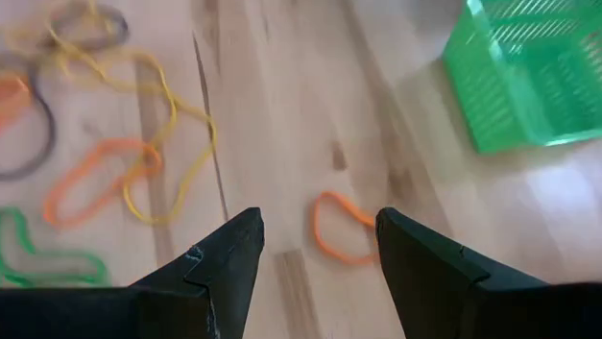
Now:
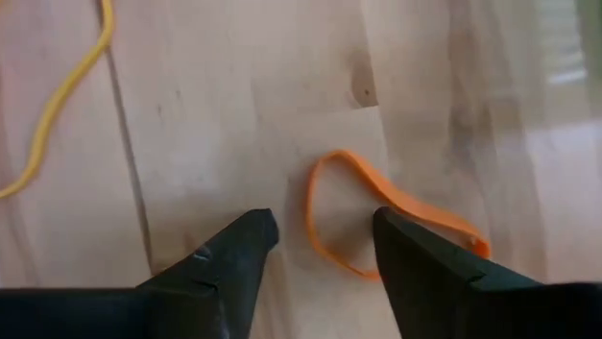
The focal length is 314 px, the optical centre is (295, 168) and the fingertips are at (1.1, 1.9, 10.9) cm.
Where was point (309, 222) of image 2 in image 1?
[317, 236]
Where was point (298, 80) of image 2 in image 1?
[305, 158]
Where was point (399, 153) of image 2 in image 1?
[362, 195]
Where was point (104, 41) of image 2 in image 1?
[212, 148]
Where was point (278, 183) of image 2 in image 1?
[298, 214]
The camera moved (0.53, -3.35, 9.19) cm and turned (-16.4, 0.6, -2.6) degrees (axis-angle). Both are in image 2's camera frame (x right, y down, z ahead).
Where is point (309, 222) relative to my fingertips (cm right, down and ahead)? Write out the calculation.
Same point in image 1: (317, 236)
Lens distortion: small
Corrected for the turn = (317, 236) rotated by (16.4, -0.6, 2.6) degrees = (312, 146)
Shift in y = 146 - 222 = -76 px
Pixels from centre = 146 - 168 = -22 px
Depth = (focal length · move down - pixels from centre · move ahead) / shift = (314 · (-3.35) - (-22) · 9.19) / (-76) = (-1051.9 - (-202.18)) / (-76) = -849.72 / (-76) = 11.2 cm
Right of the camera = (x - centre x) · depth / focal length = (309 - 295) · 11.2 / 314 = 0.5 cm
Down from the camera = (y - centre y) · depth / focal length = (222 - 168) · 11.2 / 314 = 1.9 cm
Offset = (right, down, depth) - fingertips = (0.5, 1.9, 11.2) - (1.1, 1.9, 10.9) = (-0.6, 0.0, 0.3) cm
Is that point where the fingertips would close? yes
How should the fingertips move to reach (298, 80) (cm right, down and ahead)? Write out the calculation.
Same point in image 1: (305, 158)
Lens distortion: small, but there's too little parallax to triangulate reliably
Depth by eye ≈ 10.3 cm
Right of the camera = (x - centre x) · depth / focal length = (298 - 295) · 10.3 / 314 = 0.1 cm
Down from the camera = (y - centre y) · depth / focal length = (80 - 168) · 10.3 / 314 = -2.9 cm
Offset = (right, down, depth) - fingertips = (0.1, -2.9, 10.3) - (1.1, 1.9, 10.9) = (-1.0, -4.8, -0.6) cm
Is that point where the fingertips would close? no
